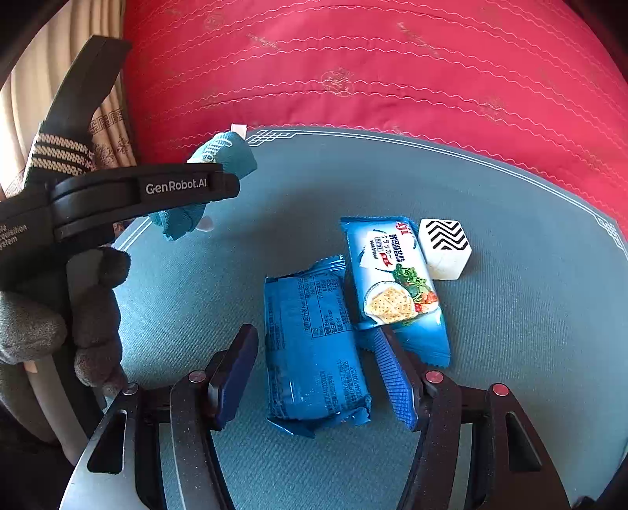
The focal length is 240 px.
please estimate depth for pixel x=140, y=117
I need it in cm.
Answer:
54.0 cm
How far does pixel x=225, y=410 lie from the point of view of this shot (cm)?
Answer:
6.4 cm
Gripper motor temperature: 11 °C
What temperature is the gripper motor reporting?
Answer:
The gripper motor is reporting 11 °C.
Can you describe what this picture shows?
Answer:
Two black gripper jaws reach towards blue packets on a blue-grey surface, with a patterned white block nearby, a gloved hand at the left and red stitched fabric behind.
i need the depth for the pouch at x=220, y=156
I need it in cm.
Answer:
15.7 cm
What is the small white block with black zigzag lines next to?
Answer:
It is next to a blue snack packet with a picture of food on it.
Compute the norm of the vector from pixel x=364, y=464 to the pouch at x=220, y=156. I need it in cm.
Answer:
21.5 cm
